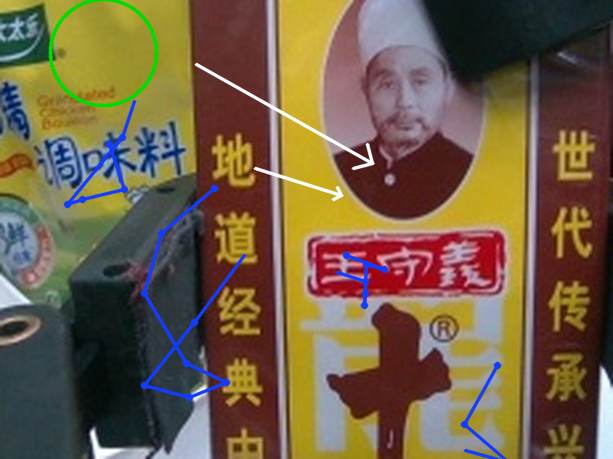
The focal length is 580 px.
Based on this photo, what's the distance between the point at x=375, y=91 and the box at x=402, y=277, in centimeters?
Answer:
2.4 cm
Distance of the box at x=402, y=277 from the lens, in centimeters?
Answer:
7.6 cm
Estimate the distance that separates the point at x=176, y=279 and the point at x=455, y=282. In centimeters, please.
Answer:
3.6 cm
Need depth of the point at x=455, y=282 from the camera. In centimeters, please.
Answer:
7.5 cm
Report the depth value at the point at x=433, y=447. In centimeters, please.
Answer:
8.0 cm
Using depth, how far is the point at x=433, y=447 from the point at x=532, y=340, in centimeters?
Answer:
2.0 cm
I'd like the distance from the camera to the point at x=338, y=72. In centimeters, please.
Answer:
7.3 cm
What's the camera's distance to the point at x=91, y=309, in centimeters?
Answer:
6.4 cm
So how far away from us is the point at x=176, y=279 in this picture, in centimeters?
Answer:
7.2 cm
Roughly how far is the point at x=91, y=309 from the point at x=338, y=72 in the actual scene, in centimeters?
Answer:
4.0 cm
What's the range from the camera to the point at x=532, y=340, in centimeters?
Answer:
7.6 cm
